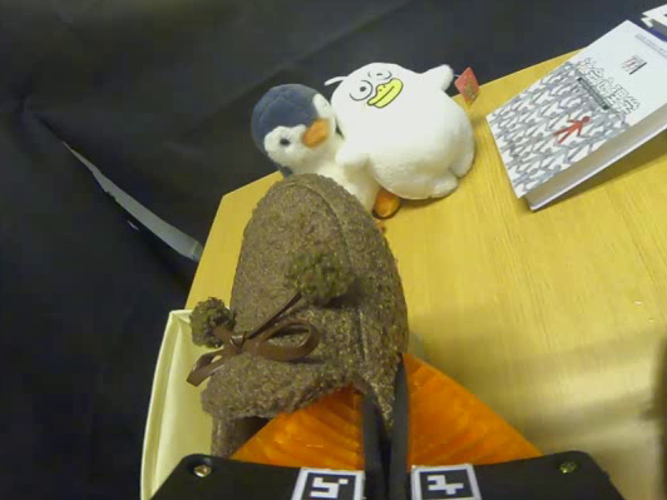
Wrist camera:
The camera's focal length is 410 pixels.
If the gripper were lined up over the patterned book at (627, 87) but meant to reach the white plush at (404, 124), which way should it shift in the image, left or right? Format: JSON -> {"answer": "left"}
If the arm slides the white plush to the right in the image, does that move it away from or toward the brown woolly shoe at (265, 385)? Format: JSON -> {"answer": "away from"}
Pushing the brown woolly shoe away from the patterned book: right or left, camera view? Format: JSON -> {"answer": "left"}
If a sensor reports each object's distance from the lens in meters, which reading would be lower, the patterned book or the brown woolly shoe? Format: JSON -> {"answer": "the brown woolly shoe"}
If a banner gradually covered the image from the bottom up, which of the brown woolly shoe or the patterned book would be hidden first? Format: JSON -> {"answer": "the brown woolly shoe"}
